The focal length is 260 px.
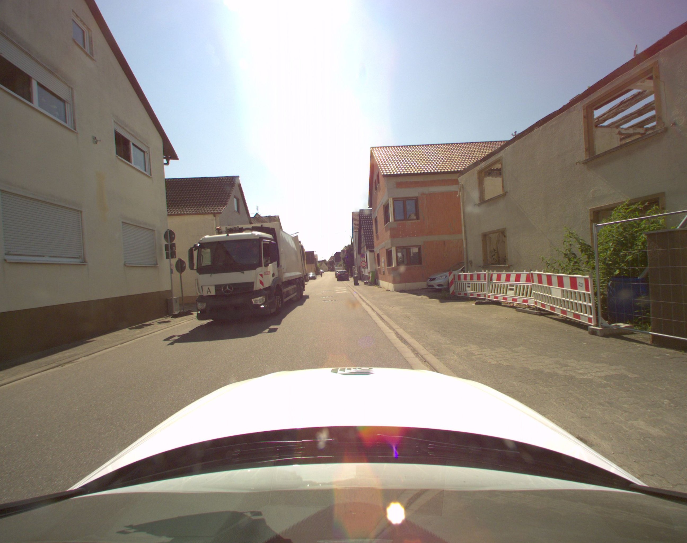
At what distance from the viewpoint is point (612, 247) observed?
5429 millimetres

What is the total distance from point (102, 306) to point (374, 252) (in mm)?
19088

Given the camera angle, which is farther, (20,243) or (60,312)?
(60,312)

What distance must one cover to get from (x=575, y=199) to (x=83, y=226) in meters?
13.7

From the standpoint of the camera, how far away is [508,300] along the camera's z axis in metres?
8.07

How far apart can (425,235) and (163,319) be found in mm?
14036

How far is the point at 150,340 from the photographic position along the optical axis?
6.83m

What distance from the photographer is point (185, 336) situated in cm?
696

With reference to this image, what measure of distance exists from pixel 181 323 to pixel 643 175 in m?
13.4

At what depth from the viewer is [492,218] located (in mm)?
9862

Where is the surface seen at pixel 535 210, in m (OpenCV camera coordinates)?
(5.78, -1.80, 7.92)

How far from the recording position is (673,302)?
375 cm

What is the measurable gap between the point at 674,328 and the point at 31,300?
1222cm

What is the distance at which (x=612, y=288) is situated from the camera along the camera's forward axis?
5.26m

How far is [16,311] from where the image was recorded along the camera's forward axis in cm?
564

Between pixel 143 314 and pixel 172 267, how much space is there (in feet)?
7.35

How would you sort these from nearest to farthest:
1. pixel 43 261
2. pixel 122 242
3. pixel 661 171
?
pixel 661 171, pixel 43 261, pixel 122 242

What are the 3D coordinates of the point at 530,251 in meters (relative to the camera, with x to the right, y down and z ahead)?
(5.84, -0.59, 8.26)

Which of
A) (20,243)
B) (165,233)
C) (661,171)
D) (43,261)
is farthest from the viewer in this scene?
(165,233)

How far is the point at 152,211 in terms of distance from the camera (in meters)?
10.8

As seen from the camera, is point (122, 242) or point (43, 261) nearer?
point (43, 261)

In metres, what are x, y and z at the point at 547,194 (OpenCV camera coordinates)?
(5.81, -2.17, 7.51)

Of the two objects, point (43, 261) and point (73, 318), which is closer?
point (43, 261)
